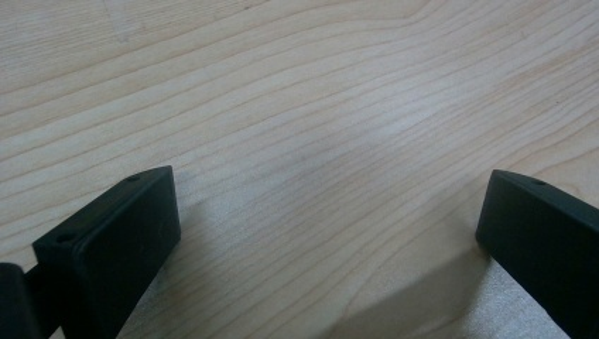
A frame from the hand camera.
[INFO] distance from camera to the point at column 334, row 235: 10 cm
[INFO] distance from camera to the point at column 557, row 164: 11 cm
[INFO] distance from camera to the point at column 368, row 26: 14 cm
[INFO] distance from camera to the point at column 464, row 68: 13 cm
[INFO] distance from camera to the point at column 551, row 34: 14 cm
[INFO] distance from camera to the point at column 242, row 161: 11 cm
